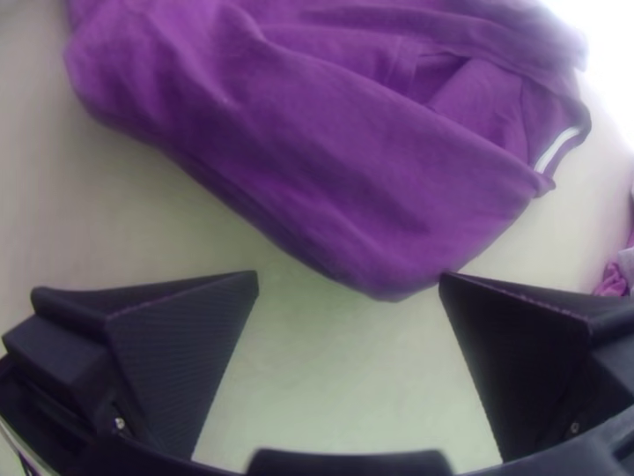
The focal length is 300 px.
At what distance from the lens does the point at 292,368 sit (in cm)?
14.5

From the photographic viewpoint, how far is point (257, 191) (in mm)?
122

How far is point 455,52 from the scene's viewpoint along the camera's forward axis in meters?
0.165

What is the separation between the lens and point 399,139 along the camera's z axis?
0.111m

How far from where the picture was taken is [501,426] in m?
0.063

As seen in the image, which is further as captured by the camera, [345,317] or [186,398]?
[345,317]

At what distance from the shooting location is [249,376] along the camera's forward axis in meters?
0.142

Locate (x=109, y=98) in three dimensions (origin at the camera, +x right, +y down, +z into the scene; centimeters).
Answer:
(-10.3, -6.2, 10.9)

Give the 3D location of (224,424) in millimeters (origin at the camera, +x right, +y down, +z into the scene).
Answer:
(-52, 102, 136)

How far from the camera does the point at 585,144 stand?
20.1 cm

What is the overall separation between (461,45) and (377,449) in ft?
0.894

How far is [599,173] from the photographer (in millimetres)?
199

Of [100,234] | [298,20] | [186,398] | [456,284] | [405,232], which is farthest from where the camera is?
[298,20]

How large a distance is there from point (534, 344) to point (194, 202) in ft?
0.502

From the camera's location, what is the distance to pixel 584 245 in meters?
0.184

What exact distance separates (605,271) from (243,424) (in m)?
0.313

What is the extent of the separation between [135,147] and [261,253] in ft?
0.314

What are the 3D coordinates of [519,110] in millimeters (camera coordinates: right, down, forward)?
(152, -94, 177)

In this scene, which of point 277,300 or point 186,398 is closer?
point 186,398

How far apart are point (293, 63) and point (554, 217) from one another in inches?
8.44

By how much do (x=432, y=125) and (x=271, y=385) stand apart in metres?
0.145

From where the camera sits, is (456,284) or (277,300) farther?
(277,300)

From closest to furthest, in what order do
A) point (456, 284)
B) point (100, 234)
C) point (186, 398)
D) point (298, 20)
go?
point (186, 398), point (456, 284), point (100, 234), point (298, 20)
